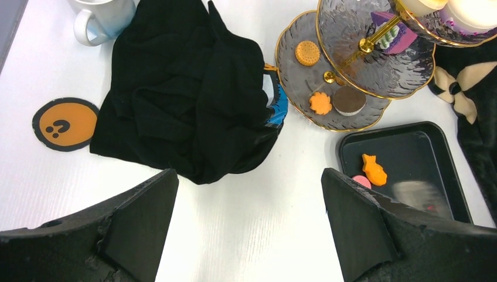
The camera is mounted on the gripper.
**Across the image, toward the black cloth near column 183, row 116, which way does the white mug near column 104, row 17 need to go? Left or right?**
right

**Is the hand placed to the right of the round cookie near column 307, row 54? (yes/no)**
No.

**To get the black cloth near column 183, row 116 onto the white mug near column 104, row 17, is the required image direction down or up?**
up

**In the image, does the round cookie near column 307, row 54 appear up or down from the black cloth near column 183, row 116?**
up

